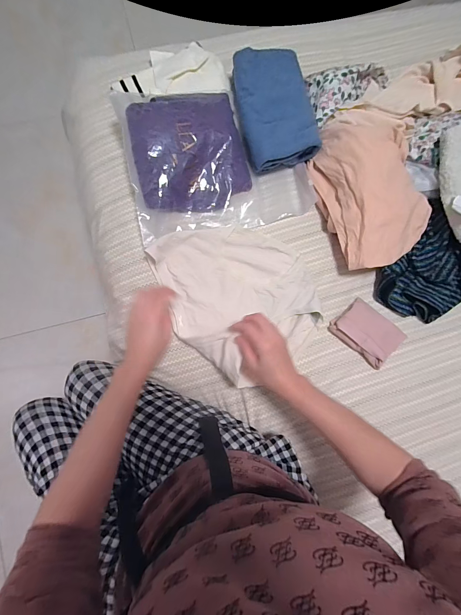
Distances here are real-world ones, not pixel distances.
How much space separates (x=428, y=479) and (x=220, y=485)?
0.891ft

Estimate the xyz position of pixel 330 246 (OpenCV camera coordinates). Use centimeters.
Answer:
(21.6, -13.2, 62.1)

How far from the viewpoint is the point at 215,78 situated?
1.958ft

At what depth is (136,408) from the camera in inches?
20.26

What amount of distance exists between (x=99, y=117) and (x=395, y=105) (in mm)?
622

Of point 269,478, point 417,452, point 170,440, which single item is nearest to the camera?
point 269,478

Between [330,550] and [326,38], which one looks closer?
[330,550]

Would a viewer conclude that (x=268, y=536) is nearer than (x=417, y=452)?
Yes

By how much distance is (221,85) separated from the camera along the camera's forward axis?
59.7 centimetres

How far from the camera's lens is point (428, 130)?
575mm

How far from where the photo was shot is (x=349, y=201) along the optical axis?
1.863 ft

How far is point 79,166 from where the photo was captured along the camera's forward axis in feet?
2.209

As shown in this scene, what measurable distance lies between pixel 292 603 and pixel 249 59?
2.618 feet

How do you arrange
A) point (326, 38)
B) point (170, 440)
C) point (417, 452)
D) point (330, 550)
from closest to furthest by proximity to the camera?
1. point (330, 550)
2. point (170, 440)
3. point (417, 452)
4. point (326, 38)

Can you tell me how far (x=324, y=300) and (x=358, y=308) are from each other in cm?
6.8

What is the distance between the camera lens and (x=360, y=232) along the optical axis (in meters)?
0.554

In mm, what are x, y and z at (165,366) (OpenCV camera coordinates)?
(-132, 119, 579)

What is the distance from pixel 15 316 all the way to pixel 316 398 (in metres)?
1.034

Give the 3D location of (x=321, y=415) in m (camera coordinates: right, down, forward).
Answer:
(0.136, 0.161, 0.430)

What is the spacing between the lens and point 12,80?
114.9cm

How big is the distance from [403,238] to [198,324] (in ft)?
1.476

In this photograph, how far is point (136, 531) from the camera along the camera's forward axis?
1.335 ft

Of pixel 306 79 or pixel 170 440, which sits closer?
pixel 170 440
